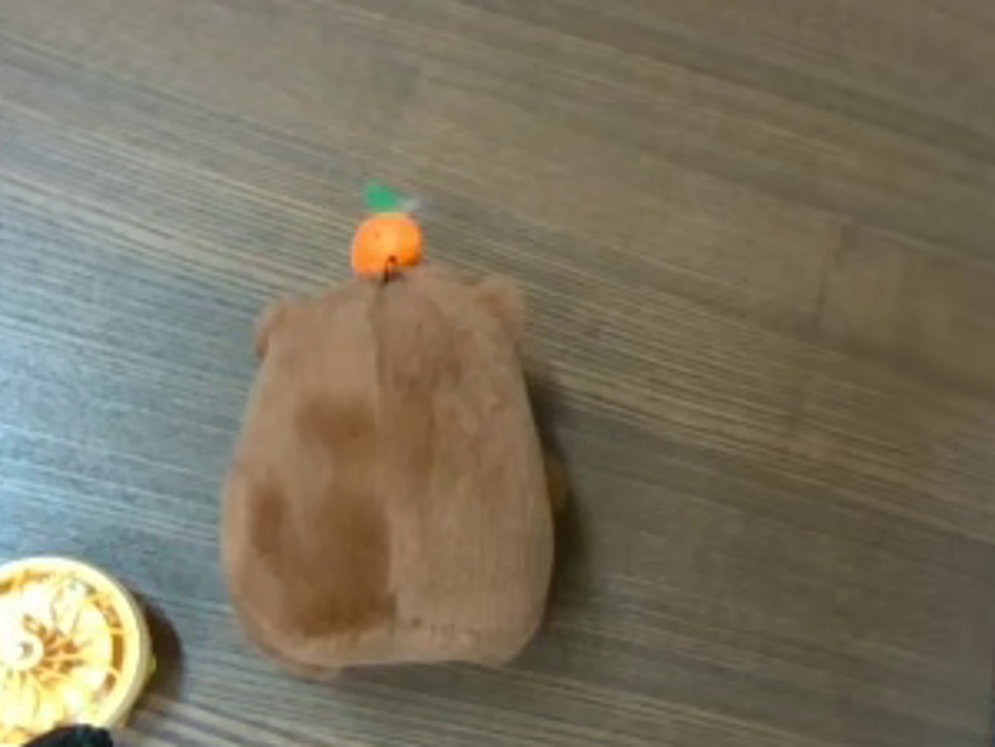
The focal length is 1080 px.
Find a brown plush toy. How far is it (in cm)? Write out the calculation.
Location: (386, 499)
Edges: (233, 459), (536, 430)
Apparent size = √((536 − 233)² + (459 − 430)²) = 304 px
Physical size ≈ 7.5 cm
Depth = focal length × physical size / apparent size = 1080 × 7.5 / 304 = 26.6 cm
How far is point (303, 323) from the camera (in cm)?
28.1
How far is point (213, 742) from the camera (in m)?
0.298
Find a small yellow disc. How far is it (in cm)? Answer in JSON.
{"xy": [38, 652], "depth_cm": 27.4}
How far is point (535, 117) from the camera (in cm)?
38.2
